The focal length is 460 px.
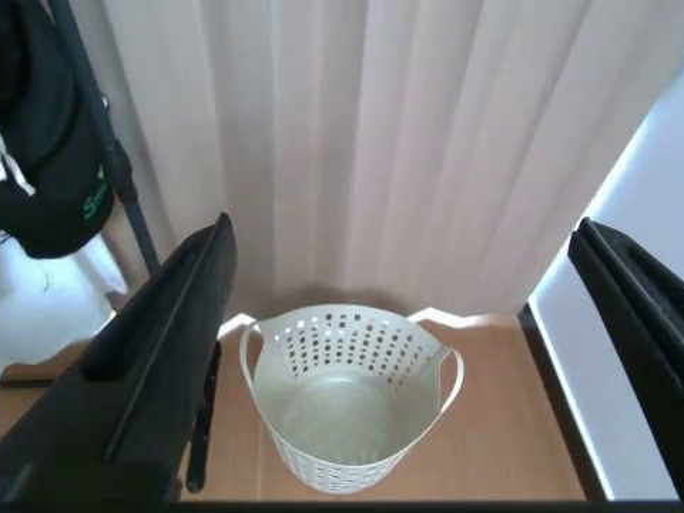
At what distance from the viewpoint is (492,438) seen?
1.268m

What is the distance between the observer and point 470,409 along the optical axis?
1.319 meters

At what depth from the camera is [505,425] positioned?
1294 mm

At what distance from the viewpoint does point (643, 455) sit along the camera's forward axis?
95.8 centimetres

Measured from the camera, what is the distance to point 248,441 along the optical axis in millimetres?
1210

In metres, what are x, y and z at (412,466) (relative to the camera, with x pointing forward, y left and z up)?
(1.209, -0.188, -0.560)

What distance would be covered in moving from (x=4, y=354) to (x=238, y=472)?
1.911 ft

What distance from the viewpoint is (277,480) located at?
115.3 cm

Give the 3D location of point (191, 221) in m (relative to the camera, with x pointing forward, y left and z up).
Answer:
(1.101, 0.352, 0.083)

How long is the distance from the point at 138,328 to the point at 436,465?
127.1 cm

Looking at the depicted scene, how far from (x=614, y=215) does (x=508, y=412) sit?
0.643 metres

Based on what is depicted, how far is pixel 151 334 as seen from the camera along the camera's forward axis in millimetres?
103

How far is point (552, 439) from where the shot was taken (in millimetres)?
1272

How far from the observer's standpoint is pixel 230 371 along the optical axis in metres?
1.333

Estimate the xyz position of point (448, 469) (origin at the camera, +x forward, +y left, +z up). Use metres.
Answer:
(1.209, -0.285, -0.571)
